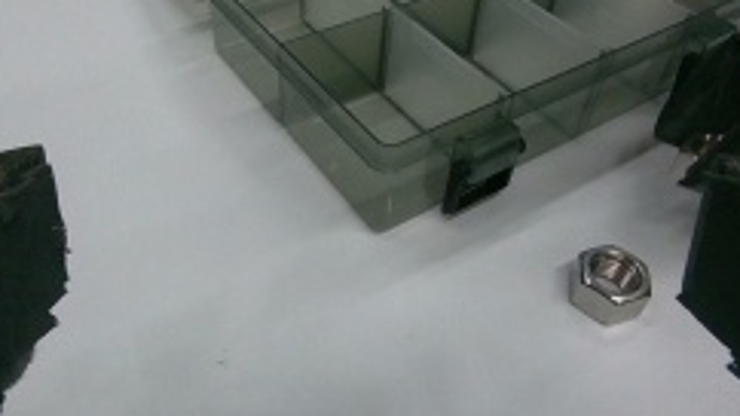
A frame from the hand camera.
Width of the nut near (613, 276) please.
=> Approximately 2.2 cm
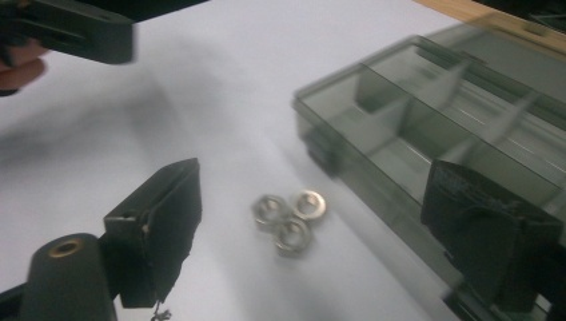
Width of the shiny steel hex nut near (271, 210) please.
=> Approximately 2.2 cm
